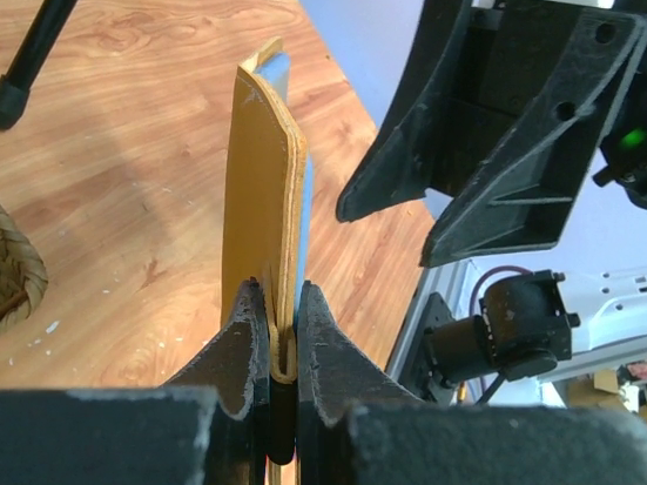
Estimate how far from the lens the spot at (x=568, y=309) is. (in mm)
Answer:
That's 474 millimetres.
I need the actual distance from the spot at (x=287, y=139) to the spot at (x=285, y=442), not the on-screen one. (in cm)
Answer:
Best guess: 6.0 centimetres.
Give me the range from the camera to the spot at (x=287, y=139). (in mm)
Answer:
I'd say 106 millimetres.
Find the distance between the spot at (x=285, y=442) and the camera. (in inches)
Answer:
Looks like 3.7 inches.
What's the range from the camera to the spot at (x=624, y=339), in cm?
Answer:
It's about 51.4 centimetres away.
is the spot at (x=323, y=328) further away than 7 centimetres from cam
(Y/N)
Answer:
Y
